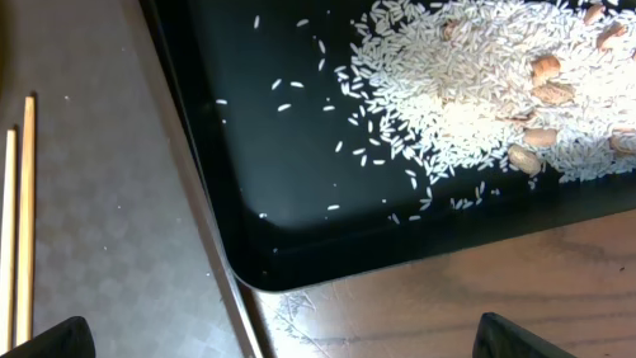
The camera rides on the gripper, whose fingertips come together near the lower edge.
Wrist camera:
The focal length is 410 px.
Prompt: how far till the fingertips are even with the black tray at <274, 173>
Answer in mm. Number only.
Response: 153

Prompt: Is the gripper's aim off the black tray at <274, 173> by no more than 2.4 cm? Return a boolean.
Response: true

